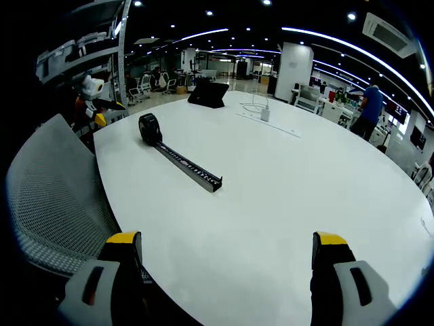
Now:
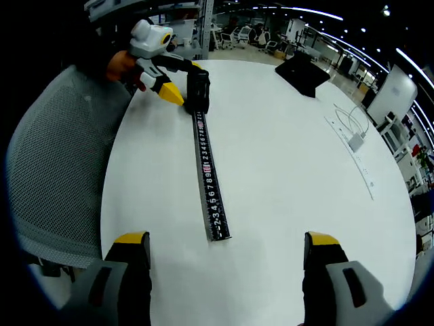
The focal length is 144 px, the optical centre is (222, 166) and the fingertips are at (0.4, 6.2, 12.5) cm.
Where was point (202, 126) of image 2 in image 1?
[165, 148]
